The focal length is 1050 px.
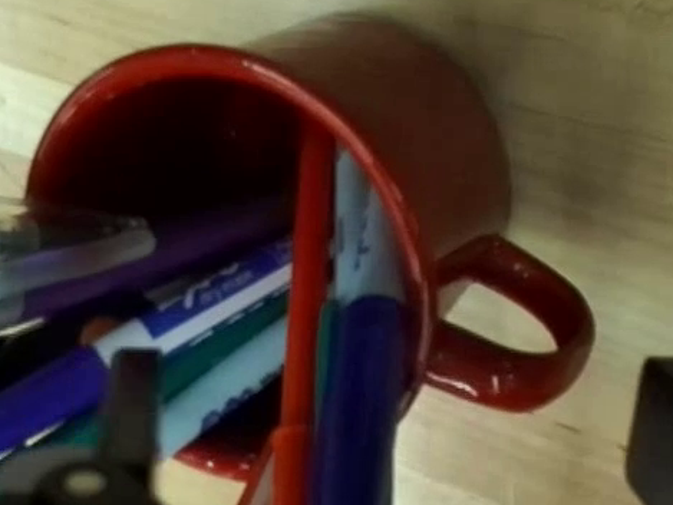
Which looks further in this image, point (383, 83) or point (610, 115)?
point (610, 115)

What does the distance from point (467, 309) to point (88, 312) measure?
3.97 inches

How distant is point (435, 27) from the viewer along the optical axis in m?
0.26

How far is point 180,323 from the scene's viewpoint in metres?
0.21

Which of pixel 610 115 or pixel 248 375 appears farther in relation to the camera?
pixel 610 115

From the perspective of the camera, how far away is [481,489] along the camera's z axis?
0.29 metres

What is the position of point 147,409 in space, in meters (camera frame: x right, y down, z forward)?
(-0.025, 0.021, 0.136)

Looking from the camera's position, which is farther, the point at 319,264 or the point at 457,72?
the point at 457,72

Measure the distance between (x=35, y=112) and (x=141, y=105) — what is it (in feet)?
0.34

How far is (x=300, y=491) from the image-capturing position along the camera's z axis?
181 mm

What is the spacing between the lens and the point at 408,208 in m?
0.19

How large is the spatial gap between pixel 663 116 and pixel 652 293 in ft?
0.14

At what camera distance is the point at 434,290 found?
7.51 inches

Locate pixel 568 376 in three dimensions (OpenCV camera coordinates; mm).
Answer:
(46, 25, 215)

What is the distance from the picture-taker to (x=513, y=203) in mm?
262

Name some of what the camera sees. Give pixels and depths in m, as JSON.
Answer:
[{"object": "blue-capped marker", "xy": [358, 433], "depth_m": 0.172}, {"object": "orange pen", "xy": [309, 346], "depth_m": 0.202}]

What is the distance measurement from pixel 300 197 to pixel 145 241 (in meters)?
0.03

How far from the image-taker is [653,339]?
26.0 centimetres
